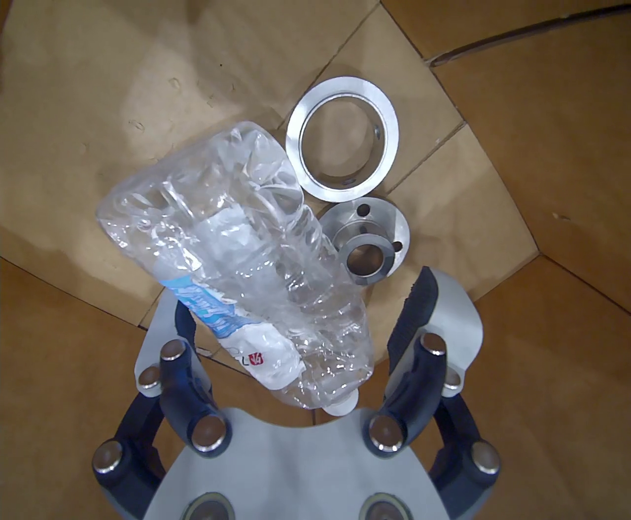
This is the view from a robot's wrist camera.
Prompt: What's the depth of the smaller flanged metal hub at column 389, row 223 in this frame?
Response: roughly 133 millimeters

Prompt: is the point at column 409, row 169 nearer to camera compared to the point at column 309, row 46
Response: no

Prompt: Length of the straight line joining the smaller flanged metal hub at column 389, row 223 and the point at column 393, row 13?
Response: roughly 92 millimeters

